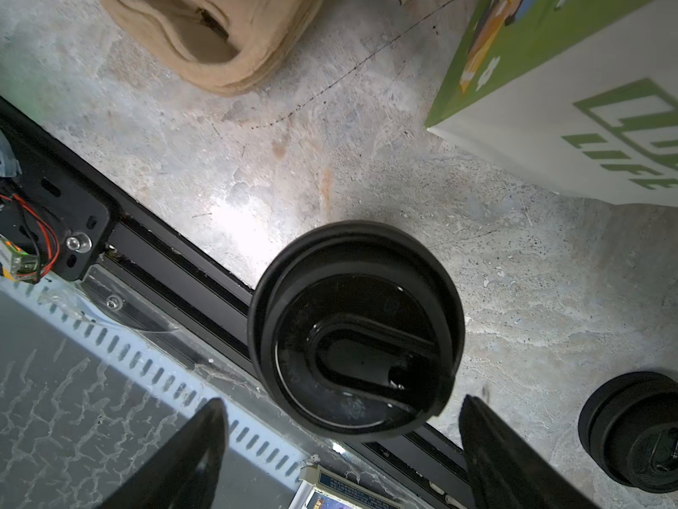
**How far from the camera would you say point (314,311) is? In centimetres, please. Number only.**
10.3

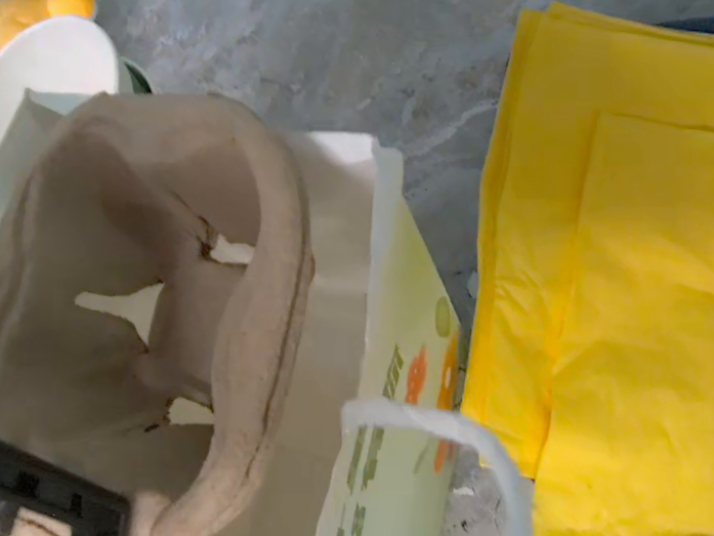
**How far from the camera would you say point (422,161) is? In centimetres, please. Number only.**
45.3

